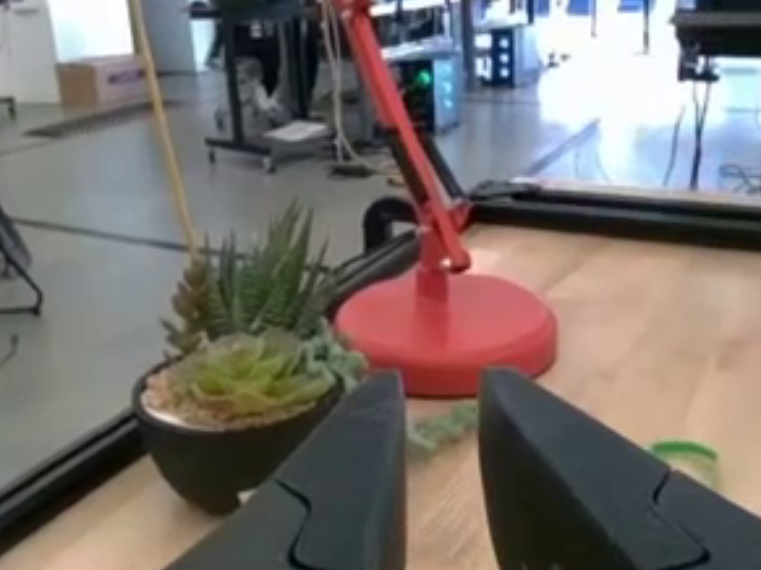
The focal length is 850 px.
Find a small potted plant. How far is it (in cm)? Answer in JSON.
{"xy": [254, 377], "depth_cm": 38.3}
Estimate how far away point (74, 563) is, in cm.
37.5
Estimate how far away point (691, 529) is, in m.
0.064
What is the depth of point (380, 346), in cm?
52.0
